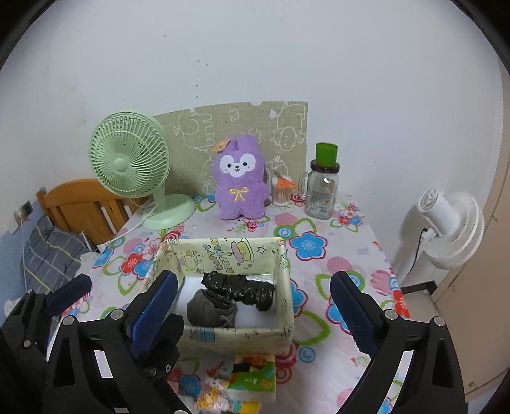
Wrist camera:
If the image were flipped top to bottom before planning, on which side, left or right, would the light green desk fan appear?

Left

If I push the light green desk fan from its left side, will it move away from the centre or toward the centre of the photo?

Toward the centre

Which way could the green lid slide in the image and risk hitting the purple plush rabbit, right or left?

Left

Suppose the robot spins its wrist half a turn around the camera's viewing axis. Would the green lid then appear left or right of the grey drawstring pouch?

Left

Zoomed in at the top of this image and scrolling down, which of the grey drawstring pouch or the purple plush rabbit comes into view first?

The purple plush rabbit

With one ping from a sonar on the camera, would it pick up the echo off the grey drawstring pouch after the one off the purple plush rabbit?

No

